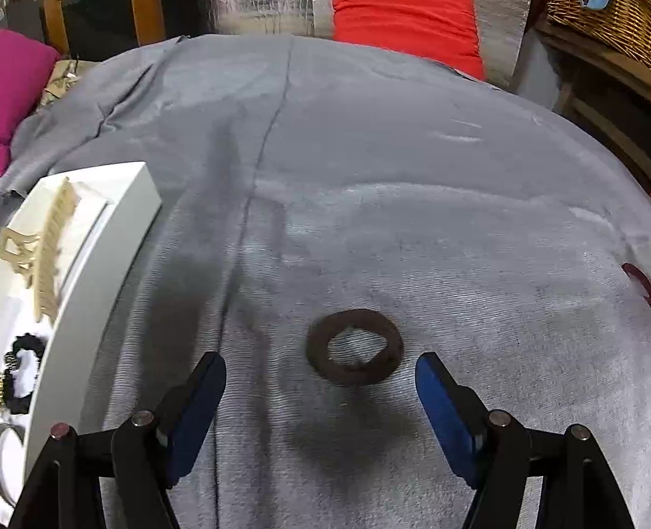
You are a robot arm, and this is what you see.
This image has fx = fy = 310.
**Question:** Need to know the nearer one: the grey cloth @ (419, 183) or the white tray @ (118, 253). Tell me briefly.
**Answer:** Pretty sure it's the white tray.

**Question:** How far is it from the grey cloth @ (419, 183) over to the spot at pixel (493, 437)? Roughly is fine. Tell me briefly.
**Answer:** I get 0.22 meters.

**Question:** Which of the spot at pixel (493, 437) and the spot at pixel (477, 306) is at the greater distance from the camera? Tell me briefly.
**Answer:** The spot at pixel (477, 306) is further.

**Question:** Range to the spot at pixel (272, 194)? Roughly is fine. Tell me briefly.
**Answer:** That's 0.24 meters.

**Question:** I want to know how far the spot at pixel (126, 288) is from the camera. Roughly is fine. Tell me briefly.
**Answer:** The spot at pixel (126, 288) sits about 0.17 meters away.

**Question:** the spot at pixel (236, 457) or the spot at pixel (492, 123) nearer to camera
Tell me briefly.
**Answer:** That would be the spot at pixel (236, 457).

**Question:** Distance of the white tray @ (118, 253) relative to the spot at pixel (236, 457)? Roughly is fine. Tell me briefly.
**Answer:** Straight line: 0.14 meters.

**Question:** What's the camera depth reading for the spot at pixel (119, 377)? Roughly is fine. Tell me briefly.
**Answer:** I'd say 0.11 meters.

